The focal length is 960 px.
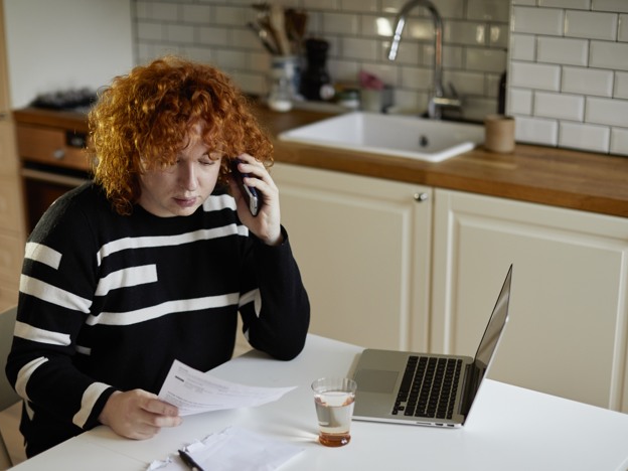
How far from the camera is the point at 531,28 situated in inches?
122

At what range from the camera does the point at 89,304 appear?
5.92 ft

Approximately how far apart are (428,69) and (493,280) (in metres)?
1.00

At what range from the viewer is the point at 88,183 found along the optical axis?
1.90m

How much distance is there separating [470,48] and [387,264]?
2.92ft

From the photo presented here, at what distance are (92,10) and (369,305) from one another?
1.82m

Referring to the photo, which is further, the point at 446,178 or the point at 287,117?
the point at 287,117

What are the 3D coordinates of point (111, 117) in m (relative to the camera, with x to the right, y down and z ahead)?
(-0.39, -0.23, 1.84)

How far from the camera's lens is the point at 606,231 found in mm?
2627

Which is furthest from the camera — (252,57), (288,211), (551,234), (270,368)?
(252,57)

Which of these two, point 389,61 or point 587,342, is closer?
point 587,342

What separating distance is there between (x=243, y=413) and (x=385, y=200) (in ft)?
4.59

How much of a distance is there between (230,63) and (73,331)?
2.43 meters

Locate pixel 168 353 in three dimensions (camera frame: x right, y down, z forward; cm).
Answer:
(-29, 24, 193)

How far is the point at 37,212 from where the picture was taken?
3.82 metres

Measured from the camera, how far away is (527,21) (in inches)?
122

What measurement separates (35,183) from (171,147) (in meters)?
2.20

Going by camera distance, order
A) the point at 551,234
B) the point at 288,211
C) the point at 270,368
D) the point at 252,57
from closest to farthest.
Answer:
the point at 270,368
the point at 551,234
the point at 288,211
the point at 252,57

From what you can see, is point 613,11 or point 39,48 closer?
point 613,11

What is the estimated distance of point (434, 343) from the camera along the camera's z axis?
3.02 meters

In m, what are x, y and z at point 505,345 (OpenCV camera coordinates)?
(0.58, 0.33, 2.89)

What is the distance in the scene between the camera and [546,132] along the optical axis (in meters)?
3.17

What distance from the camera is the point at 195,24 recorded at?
4097 millimetres
